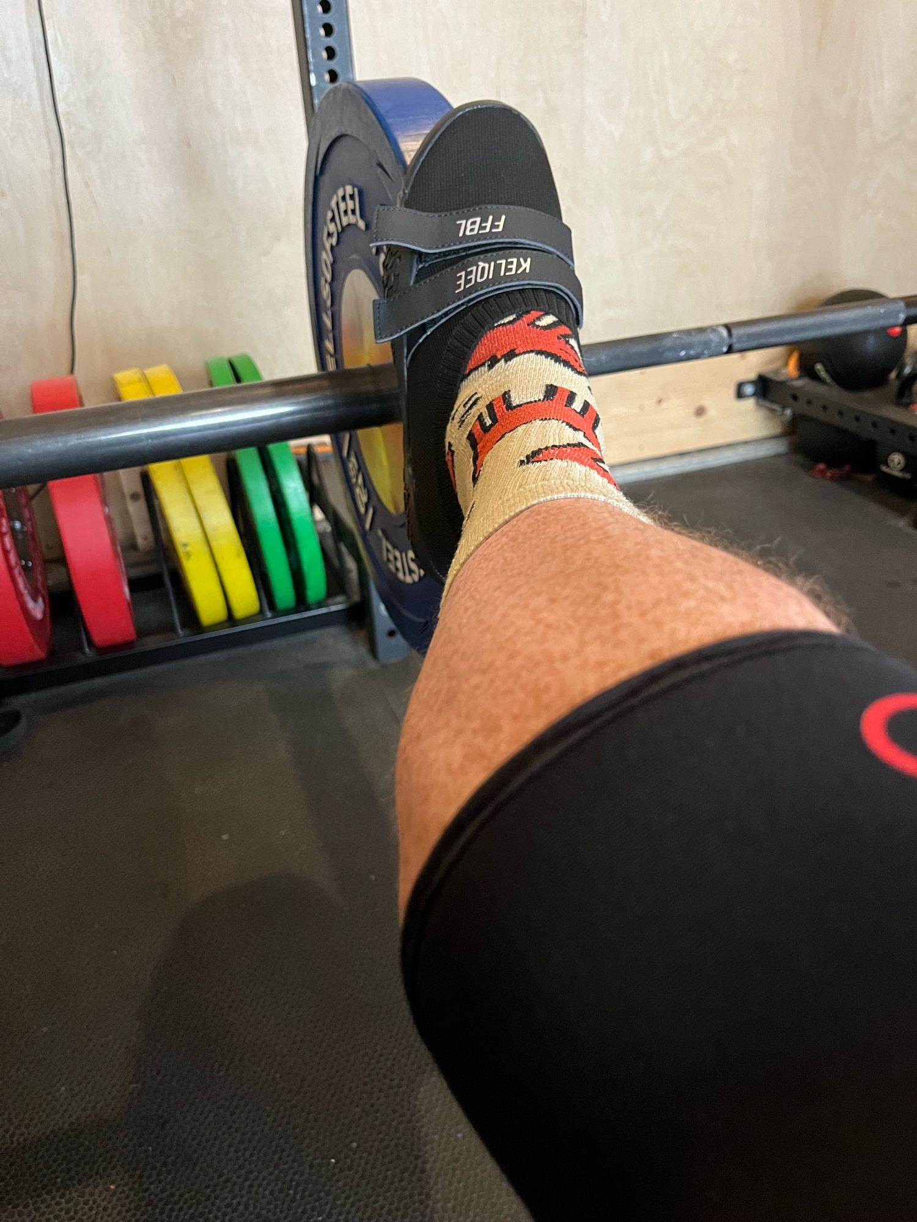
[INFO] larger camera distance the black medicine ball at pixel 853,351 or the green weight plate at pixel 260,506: the black medicine ball
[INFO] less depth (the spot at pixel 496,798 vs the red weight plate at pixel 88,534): the spot at pixel 496,798
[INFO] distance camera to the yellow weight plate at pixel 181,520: 1.79m
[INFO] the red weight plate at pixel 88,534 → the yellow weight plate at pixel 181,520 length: 0.15m
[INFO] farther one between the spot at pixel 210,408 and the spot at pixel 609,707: the spot at pixel 210,408
